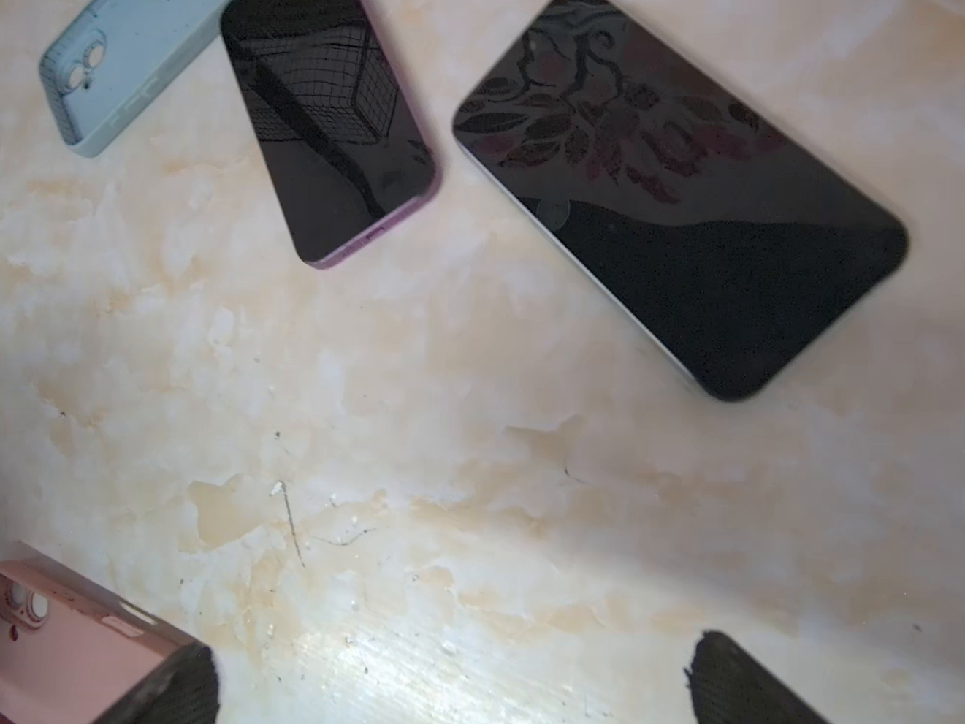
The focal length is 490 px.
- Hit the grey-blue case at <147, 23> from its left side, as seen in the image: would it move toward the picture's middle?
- Yes.
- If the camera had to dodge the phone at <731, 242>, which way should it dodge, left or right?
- Left.
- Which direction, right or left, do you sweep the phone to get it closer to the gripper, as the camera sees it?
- Left.
